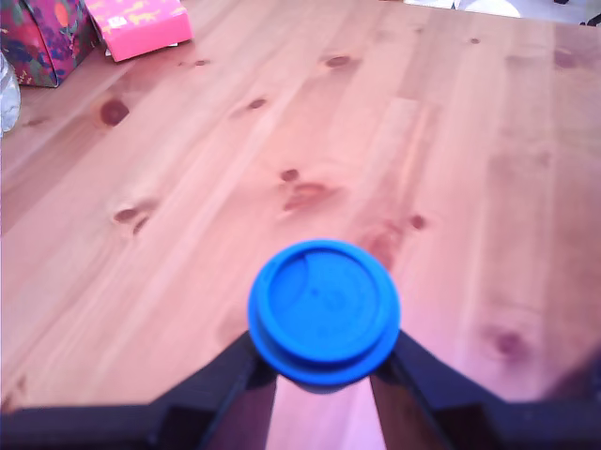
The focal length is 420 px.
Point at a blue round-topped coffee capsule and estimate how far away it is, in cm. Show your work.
Position in the image: (324, 312)
Endpoints: (274, 256), (374, 370)
Size in pixels = √((374 - 274)² + (370 - 256)²) = 152 px
Actual size ≈ 3.4 cm
Depth = focal length · actual size / size in pixels = 420 · 3.4 / 152 = 9.4 cm
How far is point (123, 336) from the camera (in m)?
0.262
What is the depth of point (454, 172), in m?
0.340
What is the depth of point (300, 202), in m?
0.327
